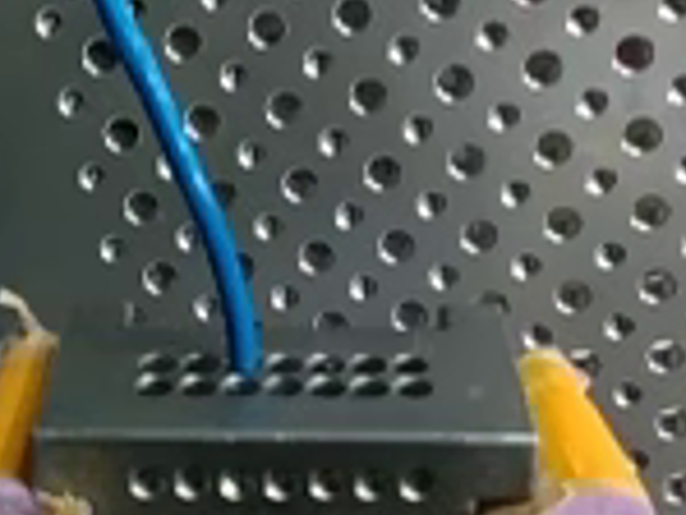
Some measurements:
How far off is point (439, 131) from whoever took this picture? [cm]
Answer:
Approx. 32.1 centimeters.
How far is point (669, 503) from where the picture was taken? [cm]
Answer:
Approx. 36.4 centimeters.
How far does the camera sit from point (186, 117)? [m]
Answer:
Approx. 0.322 meters.
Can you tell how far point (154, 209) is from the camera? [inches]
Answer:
Approx. 13.3 inches.
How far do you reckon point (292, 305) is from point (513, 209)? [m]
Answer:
Approx. 0.060 meters.
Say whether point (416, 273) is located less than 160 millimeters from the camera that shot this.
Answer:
No.
